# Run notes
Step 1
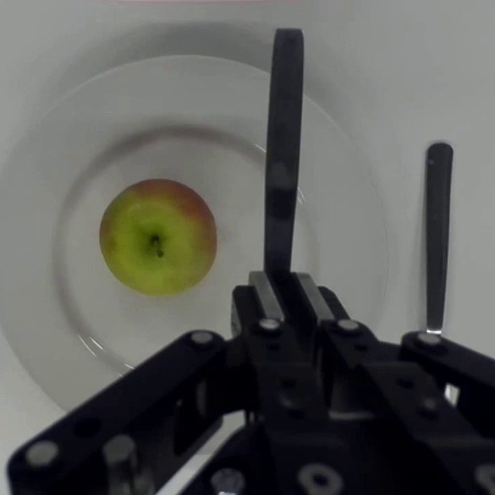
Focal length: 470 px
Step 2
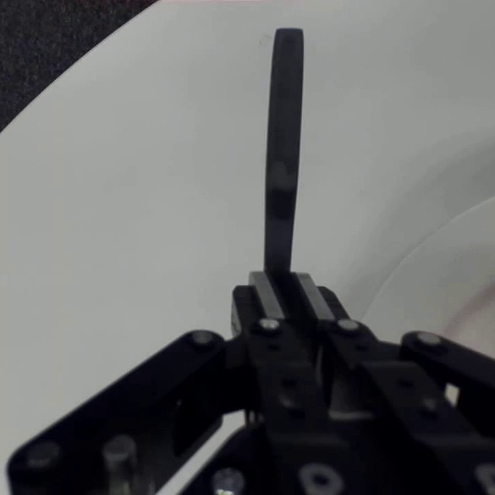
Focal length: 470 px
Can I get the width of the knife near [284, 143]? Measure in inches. 0.5 inches
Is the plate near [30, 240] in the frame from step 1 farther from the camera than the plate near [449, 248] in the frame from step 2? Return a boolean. true
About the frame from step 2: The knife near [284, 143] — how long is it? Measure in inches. 3.3 inches
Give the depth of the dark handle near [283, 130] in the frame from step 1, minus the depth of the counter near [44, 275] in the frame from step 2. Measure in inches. -6.2 inches
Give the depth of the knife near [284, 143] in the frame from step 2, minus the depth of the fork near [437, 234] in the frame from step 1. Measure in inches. -5.6 inches
